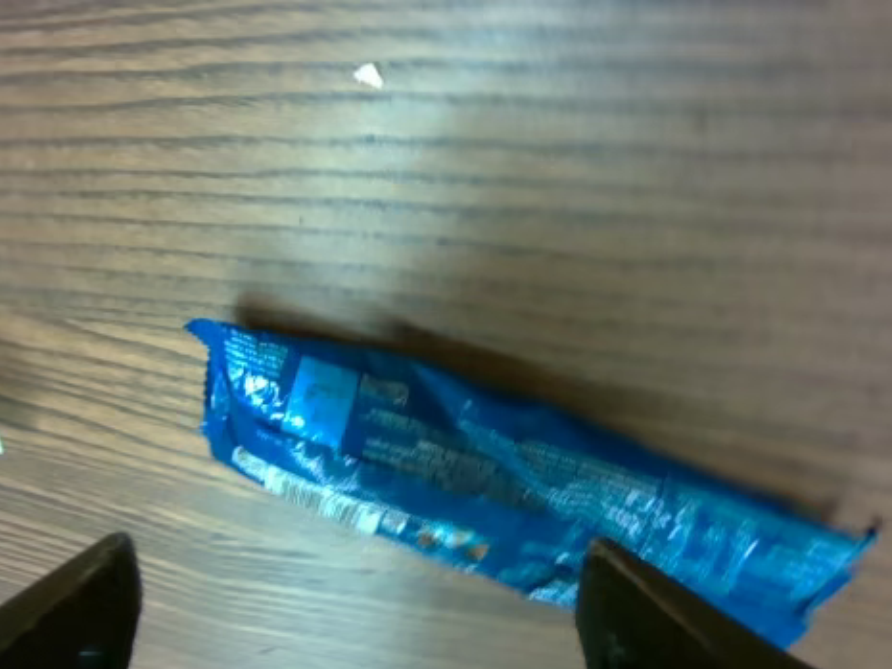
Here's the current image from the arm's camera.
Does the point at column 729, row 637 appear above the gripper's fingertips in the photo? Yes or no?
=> No.
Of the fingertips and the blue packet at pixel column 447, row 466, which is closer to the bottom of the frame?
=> The fingertips.
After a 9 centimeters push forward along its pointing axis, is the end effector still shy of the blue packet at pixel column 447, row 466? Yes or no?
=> No.
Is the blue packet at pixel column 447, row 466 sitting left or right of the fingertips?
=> Right.
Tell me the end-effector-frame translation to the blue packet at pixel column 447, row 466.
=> Right 2.5 centimeters, down 3.0 centimeters, forward 6.8 centimeters.
